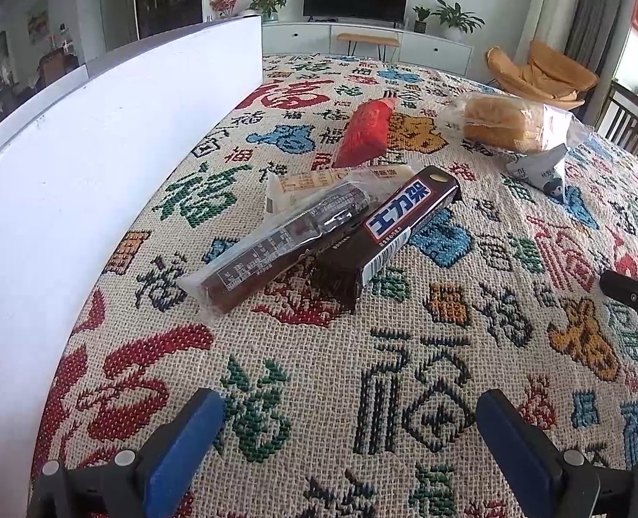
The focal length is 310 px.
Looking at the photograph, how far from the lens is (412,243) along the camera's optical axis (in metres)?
0.168

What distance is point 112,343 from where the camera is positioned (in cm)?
12.5

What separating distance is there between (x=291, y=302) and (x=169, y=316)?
0.061 meters

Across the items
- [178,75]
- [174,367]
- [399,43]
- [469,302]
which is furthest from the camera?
[399,43]

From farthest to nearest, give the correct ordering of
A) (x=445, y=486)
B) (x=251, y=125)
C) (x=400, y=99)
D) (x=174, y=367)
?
(x=400, y=99) → (x=251, y=125) → (x=174, y=367) → (x=445, y=486)

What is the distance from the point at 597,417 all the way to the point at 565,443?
0.099ft

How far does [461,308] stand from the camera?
140 mm

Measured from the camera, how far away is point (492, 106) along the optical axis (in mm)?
214

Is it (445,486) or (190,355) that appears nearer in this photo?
(445,486)

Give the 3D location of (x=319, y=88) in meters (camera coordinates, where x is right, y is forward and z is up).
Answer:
(-0.004, 0.346, 0.214)

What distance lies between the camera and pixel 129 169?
16.8 cm

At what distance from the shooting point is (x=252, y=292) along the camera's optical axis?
0.141 m

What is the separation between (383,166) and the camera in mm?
190

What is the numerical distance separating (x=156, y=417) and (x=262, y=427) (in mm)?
47

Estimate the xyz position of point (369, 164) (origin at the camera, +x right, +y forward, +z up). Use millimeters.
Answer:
(37, 226, 72)

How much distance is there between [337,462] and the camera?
0.314ft

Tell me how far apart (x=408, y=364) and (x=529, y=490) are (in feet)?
0.246

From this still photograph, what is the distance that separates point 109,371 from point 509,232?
247 mm

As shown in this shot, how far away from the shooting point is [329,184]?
17.6 centimetres

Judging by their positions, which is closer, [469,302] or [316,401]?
[316,401]

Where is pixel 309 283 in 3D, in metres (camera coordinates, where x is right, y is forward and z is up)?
(-0.005, 0.150, -0.012)

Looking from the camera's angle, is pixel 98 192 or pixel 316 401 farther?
pixel 98 192

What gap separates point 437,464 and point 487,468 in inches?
0.88
